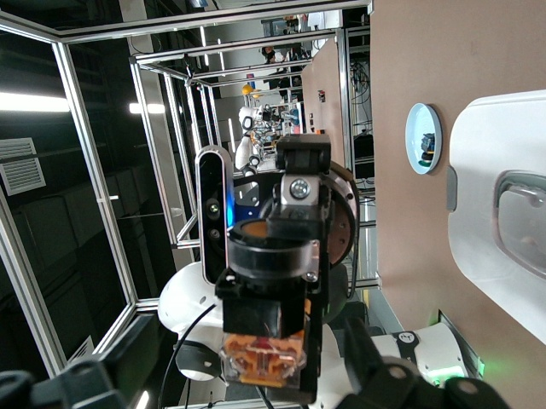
Q1. Report the depth value at the switch at column 264, row 341.
A1. about 8 in

Q2. What's the distance from my viewpoint to the point at column 456, row 319?
A2. about 31 in

Q3. Distance of the point at column 532, row 241 from camera < 30 in? Answer yes or no.
A3. yes

Q4. Range to the point at column 101, row 383?
A4. about 4 in

Q5. Which lies at the greater depth: the point at column 58, row 379 or the point at column 452, row 50?
A5. the point at column 452, row 50

Q6. The point at column 294, row 267 closer than 10 in to the lens? Answer yes or no.
A6. yes

Q7. Would you say the point at column 461, row 54 sits under 20 in away from the camera? Answer yes or no.
A7. no

